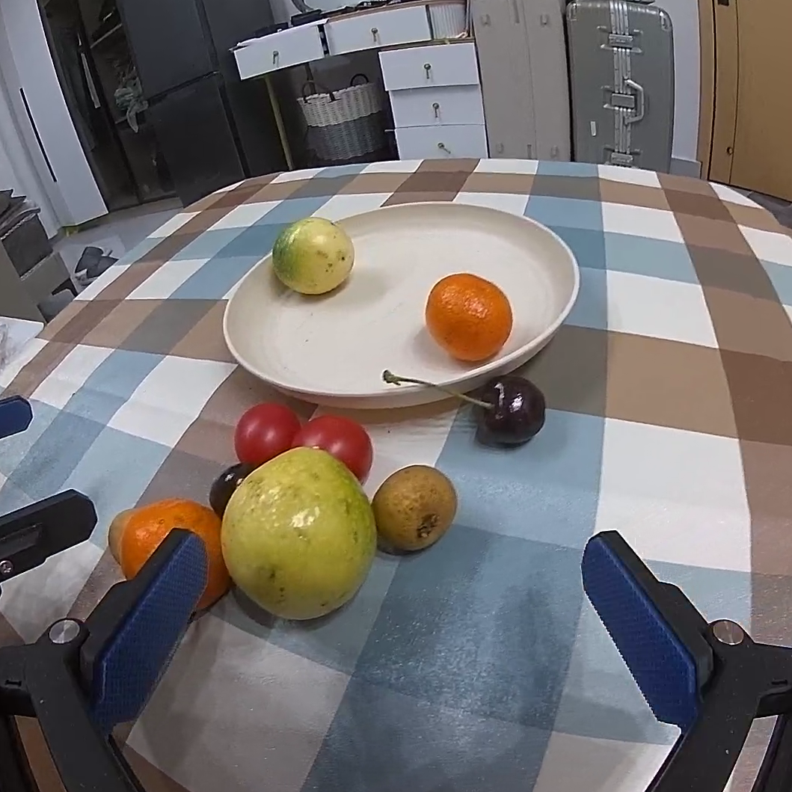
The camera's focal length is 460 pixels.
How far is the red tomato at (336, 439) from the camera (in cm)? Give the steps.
True size ~ 2.9 cm
Edges: (305, 424), (373, 459)
Apparent size = sqrt((373 - 305)**2 + (459 - 424)**2) = 76 px
Distance = focal length * true size / apparent size = 460 * 2.9 / 76 = 17.6 cm
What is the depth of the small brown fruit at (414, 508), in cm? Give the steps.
True size ~ 2.7 cm
Edges: (386, 479), (441, 535)
Apparent size = sqrt((441 - 386)**2 + (535 - 479)**2) = 78 px
Distance = focal length * true size / apparent size = 460 * 2.7 / 78 = 15.9 cm
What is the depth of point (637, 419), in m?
0.185
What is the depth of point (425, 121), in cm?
151.6
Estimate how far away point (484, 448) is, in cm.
19.0
